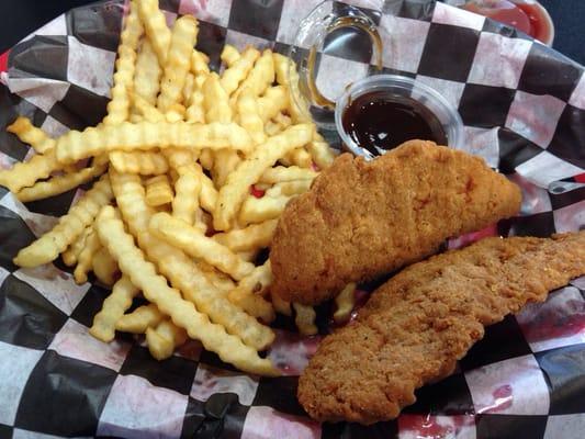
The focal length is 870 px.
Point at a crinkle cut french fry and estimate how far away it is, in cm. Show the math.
Location: (150, 139)
Opposite edges: (49, 153), (247, 133)
Size in pixels = sqrt((247 - 49)**2 + (153 - 133)**2) = 199 px
Real size ~ 8.8 cm
Depth = focal length * real size / size in pixels = 870 * 8.8 / 199 = 38.5 cm
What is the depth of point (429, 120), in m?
0.46
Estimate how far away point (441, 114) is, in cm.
46.2
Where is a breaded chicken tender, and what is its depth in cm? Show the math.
Location: (382, 217)
Opposite edges: (272, 261), (498, 173)
Size in pixels = sqrt((498 - 272)**2 + (261 - 173)**2) = 243 px
Real size ~ 10.5 cm
Depth = focal length * real size / size in pixels = 870 * 10.5 / 243 = 37.6 cm
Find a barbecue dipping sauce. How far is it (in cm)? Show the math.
Location: (390, 122)
Opposite edges: (341, 117), (441, 126)
Size in pixels = sqrt((441 - 341)**2 + (126 - 117)**2) = 100 px
Real size ~ 5.2 cm
Depth = focal length * real size / size in pixels = 870 * 5.2 / 100 = 45.2 cm
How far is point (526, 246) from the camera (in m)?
0.38
